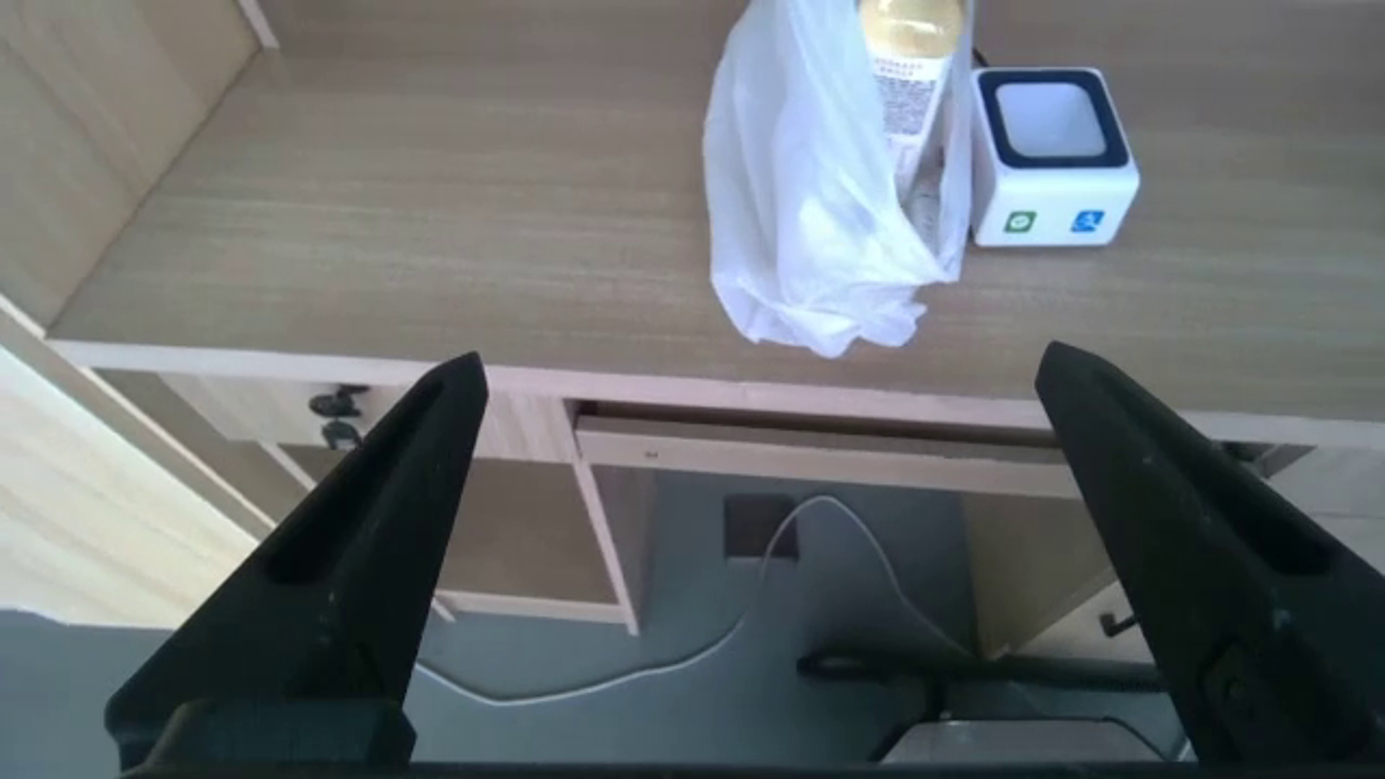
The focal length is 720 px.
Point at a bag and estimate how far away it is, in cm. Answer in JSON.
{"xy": [825, 260], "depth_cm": 35.6}
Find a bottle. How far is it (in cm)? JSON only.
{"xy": [905, 63], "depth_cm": 39.0}
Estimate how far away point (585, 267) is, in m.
0.463
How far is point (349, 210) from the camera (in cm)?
49.3
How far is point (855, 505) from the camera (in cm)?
112.2
